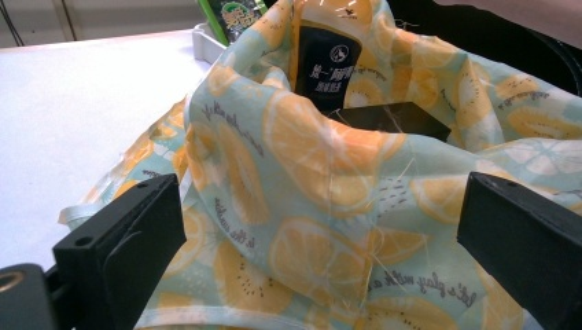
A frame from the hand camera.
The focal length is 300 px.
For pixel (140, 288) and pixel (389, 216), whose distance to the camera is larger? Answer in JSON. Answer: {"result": "pixel (389, 216)"}
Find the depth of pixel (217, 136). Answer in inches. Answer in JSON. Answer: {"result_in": 5.3}
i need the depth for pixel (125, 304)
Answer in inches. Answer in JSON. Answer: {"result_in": 2.5}
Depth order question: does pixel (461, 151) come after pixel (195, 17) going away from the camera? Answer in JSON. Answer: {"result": false}
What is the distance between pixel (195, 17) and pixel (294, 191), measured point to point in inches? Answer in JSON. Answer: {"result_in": 65.8}
